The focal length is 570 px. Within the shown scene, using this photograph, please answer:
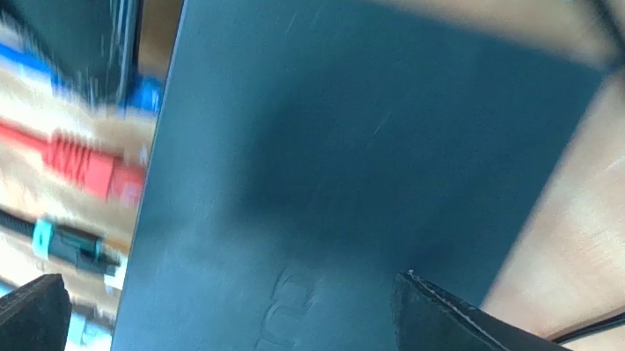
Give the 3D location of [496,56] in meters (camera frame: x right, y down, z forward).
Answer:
(0.041, -0.027, 0.141)

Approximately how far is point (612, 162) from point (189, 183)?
117 millimetres

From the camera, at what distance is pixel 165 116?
150 millimetres

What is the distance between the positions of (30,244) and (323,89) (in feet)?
0.419

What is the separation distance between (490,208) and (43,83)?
0.141m

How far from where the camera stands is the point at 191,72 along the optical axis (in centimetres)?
14.6

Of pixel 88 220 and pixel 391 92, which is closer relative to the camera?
pixel 391 92

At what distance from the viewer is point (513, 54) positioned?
140mm

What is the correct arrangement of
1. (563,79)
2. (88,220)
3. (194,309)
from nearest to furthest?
(563,79), (194,309), (88,220)

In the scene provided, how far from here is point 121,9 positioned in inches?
5.01

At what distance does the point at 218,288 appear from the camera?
0.164 m

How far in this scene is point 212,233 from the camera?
0.159m

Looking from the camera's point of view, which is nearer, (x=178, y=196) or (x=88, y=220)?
(x=178, y=196)

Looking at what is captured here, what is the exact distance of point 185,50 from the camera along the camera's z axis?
14.5cm

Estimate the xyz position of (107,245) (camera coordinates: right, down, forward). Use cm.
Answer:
(-6.6, 2.2, 17.4)

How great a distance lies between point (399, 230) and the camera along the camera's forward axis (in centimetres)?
15.5

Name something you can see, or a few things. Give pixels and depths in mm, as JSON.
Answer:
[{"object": "switch", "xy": [335, 237], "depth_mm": 157}, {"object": "red plug", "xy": [90, 164], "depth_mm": 164}, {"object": "blue plug", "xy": [139, 93], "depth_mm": 150}]

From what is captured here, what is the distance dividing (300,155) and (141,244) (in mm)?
54
